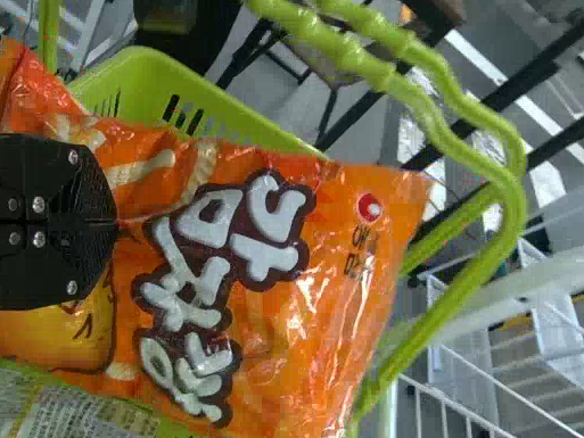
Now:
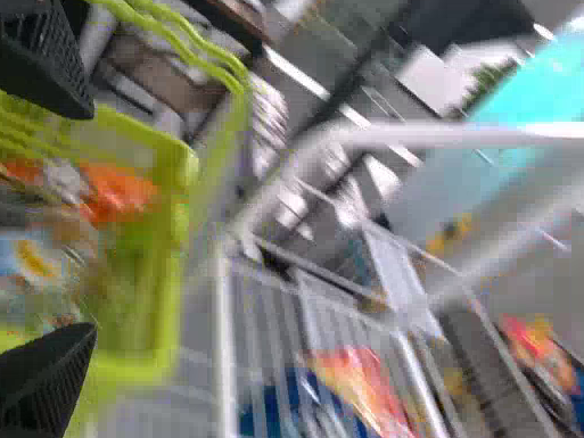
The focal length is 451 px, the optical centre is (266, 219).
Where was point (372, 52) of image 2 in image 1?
[581, 35]
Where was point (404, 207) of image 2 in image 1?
[574, 224]
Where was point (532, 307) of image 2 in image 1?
out of view
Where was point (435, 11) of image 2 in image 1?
out of view
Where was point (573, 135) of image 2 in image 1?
out of view
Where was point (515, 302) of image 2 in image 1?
out of view
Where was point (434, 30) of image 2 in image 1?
out of view
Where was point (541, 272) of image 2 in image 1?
out of view
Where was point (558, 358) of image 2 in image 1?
out of view
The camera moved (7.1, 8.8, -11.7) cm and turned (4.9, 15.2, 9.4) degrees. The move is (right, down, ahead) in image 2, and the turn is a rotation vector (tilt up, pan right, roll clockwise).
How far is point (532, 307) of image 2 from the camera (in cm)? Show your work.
Same point in image 1: out of view, so can't triangulate
Depth by eye ≈ 152.8 cm
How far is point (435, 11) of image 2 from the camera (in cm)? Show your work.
Same point in image 1: out of view, so can't triangulate
Depth by eye ≈ 162.2 cm
